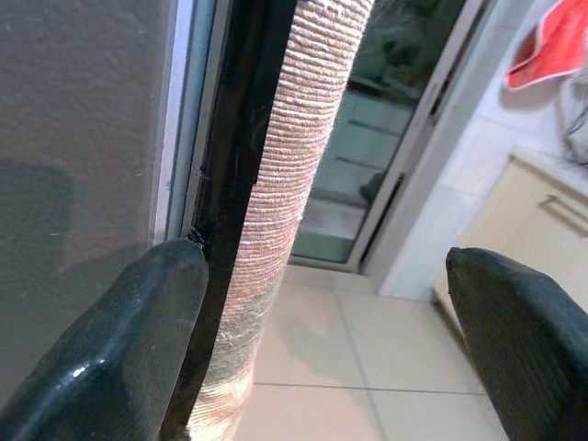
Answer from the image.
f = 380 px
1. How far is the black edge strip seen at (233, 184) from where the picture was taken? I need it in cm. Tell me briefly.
About 9.4 cm.
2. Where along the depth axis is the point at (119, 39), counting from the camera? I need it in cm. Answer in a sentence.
That's 7.6 cm.
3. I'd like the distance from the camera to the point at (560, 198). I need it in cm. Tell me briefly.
Estimated at 108.2 cm.
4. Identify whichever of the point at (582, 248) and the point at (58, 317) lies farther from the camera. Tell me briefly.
Farther: the point at (582, 248)
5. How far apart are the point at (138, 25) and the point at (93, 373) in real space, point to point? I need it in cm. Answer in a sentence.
They're about 6.6 cm apart.
